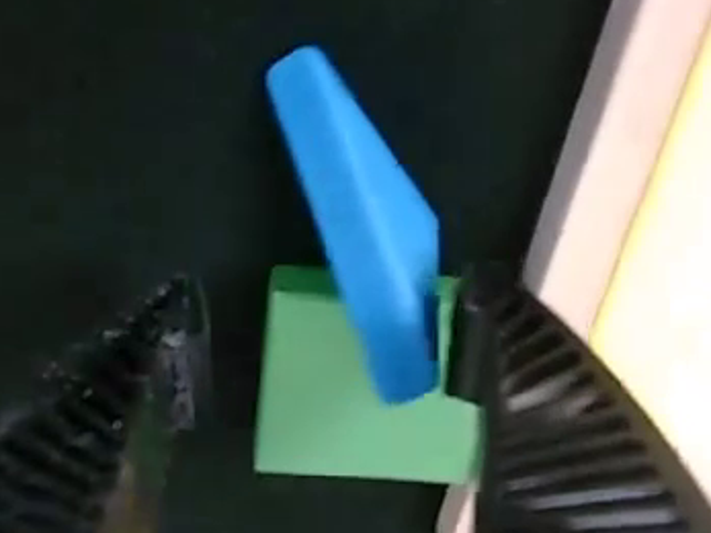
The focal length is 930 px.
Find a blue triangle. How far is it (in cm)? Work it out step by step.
Position in the image: (378, 226)
Edge pixels: (313, 48), (434, 386)
Apparent size = √((434 − 313)² + (386 − 48)²) = 359 px
Physical size ≈ 4.8 cm
Distance = focal length × physical size ÷ apparent size = 930 × 4.8 ÷ 359 = 12.4 cm
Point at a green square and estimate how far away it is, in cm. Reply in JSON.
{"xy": [322, 421], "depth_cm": 14.3}
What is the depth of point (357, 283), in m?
0.122
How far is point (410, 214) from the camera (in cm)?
13.0
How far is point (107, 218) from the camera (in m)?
0.138
